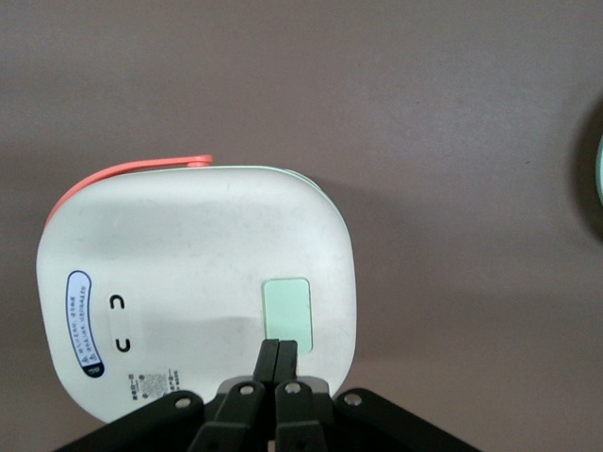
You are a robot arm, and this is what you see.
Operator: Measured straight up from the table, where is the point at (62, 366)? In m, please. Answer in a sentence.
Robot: Its height is 0.174 m.
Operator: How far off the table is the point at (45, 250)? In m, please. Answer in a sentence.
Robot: It's 0.176 m up.
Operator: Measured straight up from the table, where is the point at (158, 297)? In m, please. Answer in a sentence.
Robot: It's 0.183 m up.
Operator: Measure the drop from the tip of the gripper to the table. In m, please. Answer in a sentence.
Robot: The drop is 0.221 m.
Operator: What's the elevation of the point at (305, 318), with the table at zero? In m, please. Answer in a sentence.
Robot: Its height is 0.180 m.
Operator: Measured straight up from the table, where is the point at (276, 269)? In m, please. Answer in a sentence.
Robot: Its height is 0.181 m.
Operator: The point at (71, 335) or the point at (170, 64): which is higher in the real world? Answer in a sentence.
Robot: The point at (71, 335) is higher.
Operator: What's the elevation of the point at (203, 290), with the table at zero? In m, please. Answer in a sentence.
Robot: Its height is 0.183 m.
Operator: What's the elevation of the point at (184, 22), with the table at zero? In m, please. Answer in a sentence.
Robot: It's 0.000 m up.
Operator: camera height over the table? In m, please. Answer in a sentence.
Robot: It's 0.366 m up.
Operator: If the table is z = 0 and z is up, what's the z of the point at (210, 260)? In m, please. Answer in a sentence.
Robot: It's 0.183 m up.
